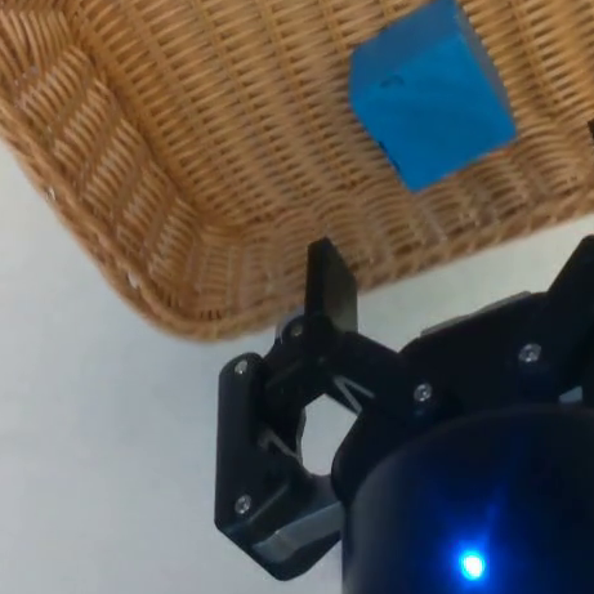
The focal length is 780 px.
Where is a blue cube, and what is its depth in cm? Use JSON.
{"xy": [427, 93], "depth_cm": 30.4}
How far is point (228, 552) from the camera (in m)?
0.57
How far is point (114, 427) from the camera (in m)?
0.50
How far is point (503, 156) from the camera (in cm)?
35.3
